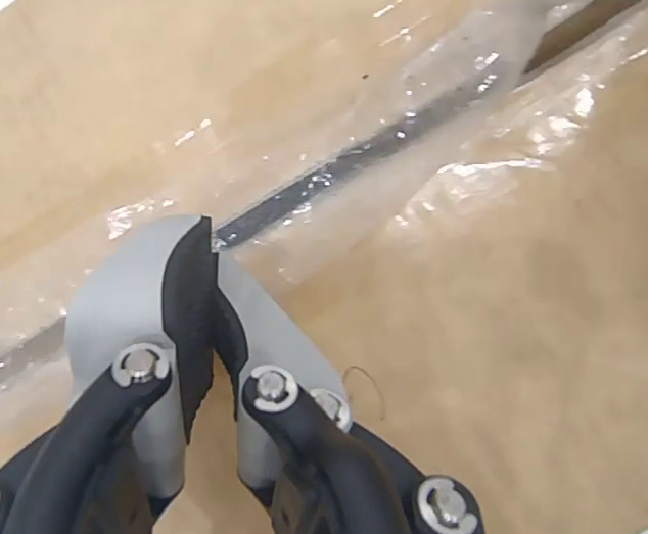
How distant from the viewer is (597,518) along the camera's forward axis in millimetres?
141

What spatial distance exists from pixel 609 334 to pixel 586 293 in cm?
1.2

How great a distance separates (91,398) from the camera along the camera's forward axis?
0.075m

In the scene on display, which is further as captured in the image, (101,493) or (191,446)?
(191,446)

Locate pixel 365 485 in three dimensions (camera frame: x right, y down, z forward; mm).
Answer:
(6, 32, 74)

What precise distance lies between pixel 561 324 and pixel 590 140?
0.050 m

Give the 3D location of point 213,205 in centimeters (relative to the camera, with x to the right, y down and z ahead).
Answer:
(-3.3, -1.9, 14.6)

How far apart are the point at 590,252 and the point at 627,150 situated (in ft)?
0.097

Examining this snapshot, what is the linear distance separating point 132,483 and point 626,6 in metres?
0.173

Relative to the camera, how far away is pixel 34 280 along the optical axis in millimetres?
145

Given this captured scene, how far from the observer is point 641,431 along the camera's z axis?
0.464 ft

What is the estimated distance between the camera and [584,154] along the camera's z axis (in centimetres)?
14.6

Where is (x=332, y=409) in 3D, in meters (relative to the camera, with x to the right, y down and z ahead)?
(0.001, 0.026, 0.092)

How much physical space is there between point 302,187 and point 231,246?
27 mm

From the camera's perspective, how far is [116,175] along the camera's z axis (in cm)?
14.8

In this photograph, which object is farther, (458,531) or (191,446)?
(191,446)

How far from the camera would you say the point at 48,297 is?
0.473 feet

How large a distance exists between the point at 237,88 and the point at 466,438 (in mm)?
120

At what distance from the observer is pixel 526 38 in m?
0.148

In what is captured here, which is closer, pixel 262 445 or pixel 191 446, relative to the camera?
pixel 262 445

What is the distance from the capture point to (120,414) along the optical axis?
0.075 meters
